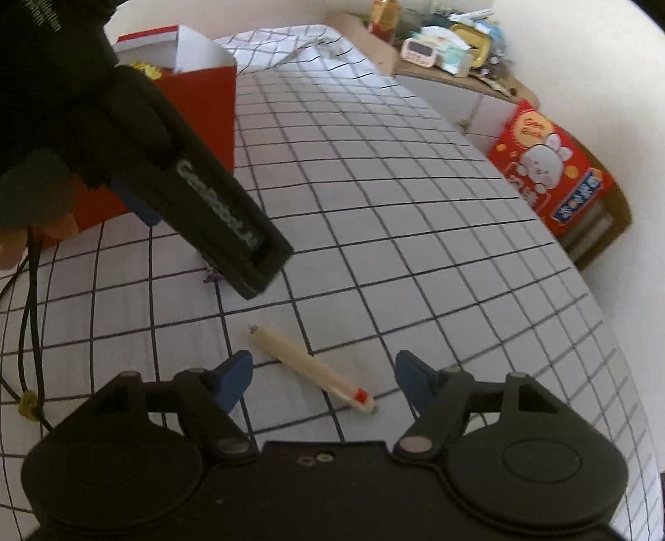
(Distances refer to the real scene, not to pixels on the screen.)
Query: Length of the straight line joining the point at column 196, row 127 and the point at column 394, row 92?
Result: They're about 0.402 m apart.
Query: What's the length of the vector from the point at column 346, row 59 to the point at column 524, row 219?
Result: Approximately 0.501 m.
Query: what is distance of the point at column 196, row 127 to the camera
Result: I'd say 0.199 m.
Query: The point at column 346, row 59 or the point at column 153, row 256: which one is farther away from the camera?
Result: The point at column 346, row 59 sits farther back.
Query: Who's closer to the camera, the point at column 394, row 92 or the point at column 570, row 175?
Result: The point at column 394, row 92.
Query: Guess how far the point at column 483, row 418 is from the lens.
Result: I'd estimate 0.172 m.
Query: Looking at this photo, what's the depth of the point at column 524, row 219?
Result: 0.311 m or so.
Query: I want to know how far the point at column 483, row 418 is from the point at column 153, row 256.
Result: 0.255 m
